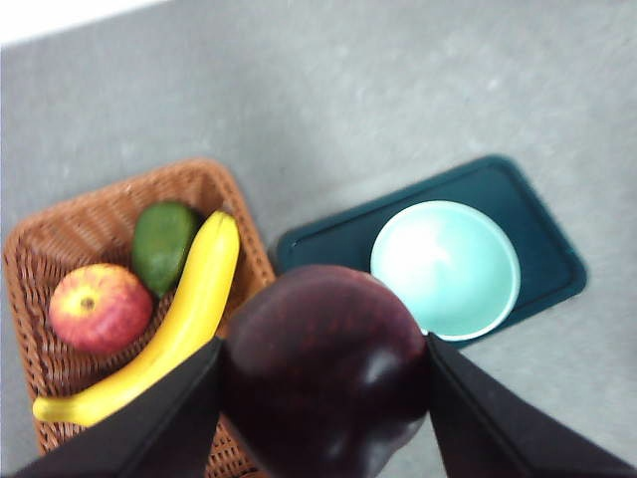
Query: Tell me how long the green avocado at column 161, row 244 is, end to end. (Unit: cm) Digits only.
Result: 7.5
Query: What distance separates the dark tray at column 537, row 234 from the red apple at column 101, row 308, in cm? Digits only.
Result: 40.0
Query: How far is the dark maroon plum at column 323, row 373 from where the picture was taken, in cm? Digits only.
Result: 9.6
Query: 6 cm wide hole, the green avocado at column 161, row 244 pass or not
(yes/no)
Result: yes
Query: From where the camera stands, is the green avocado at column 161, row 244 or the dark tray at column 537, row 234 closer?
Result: green avocado
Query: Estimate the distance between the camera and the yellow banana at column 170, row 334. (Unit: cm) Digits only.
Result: 36.0
